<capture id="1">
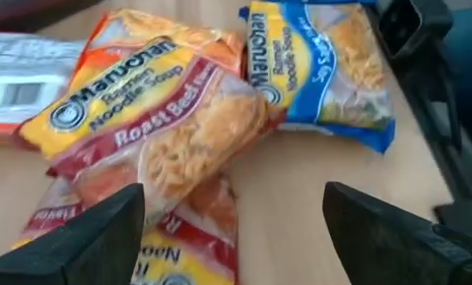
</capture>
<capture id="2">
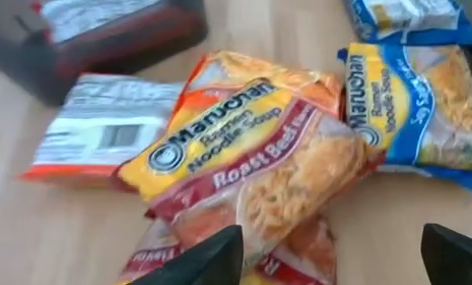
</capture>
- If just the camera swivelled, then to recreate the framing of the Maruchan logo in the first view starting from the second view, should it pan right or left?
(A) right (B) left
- A
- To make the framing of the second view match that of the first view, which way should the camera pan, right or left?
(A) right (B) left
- A
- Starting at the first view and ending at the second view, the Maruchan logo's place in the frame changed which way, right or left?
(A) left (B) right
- B
